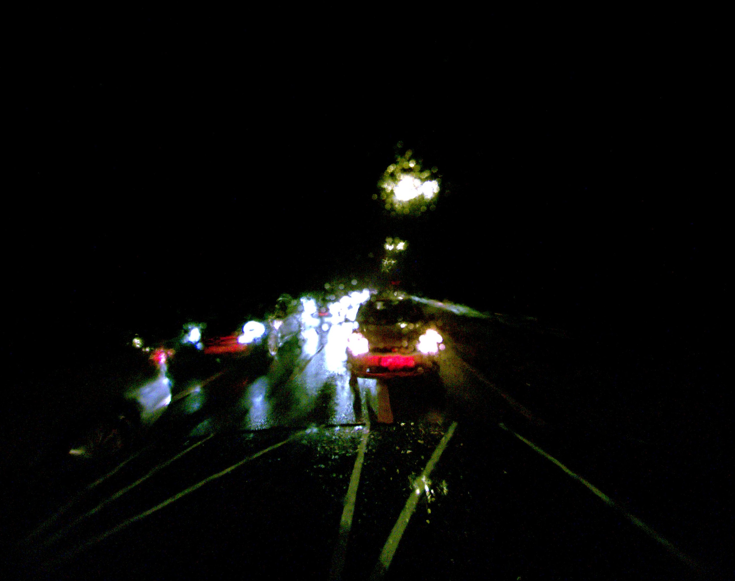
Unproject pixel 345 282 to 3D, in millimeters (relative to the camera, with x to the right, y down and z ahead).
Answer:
(-6690, -3233, 74460)

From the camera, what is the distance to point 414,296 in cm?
2444

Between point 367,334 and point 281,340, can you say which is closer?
point 367,334

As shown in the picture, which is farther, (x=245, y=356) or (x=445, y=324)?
(x=445, y=324)

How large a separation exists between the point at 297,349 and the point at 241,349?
2483mm

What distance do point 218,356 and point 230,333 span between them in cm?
52

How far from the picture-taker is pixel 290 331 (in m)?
7.88

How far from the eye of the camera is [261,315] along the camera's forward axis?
8941mm

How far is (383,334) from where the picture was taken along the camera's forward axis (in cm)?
434

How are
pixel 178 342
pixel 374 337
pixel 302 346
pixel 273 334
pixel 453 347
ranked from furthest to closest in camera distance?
pixel 302 346, pixel 453 347, pixel 273 334, pixel 178 342, pixel 374 337

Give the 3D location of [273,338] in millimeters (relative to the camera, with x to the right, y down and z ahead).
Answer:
(-2457, 1156, 6655)

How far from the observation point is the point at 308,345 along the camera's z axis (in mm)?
8306

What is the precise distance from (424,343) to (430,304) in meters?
12.8

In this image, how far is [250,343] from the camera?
229 inches

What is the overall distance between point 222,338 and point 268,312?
3329 millimetres

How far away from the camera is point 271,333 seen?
6.56 m

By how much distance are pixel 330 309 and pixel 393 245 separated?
4016 cm

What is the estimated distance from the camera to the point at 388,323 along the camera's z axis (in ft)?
19.8

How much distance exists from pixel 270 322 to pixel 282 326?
60cm

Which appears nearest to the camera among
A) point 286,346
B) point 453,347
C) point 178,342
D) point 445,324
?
point 178,342

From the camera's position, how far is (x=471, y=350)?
6.57 metres

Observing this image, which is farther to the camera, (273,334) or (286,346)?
(286,346)

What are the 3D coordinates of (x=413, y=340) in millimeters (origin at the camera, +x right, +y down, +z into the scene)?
(759, 793, 4386)
